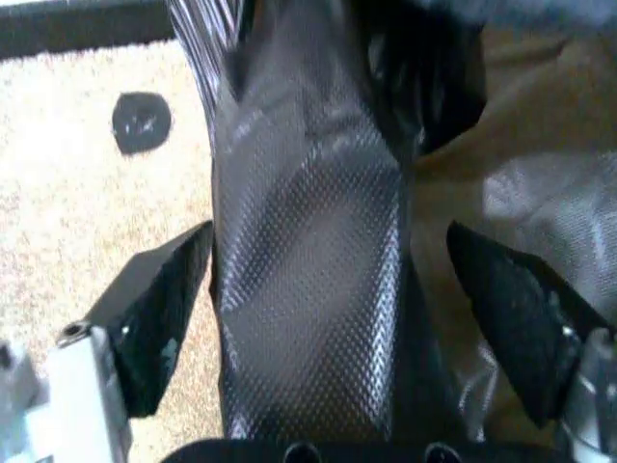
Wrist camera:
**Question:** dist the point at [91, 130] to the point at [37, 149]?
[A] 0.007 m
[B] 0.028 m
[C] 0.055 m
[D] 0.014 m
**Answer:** C

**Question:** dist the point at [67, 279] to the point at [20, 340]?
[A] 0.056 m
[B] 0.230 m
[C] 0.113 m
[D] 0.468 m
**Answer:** A

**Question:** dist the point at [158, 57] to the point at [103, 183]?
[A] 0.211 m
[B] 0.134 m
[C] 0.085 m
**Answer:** B

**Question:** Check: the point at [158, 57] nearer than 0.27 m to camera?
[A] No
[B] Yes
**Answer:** A

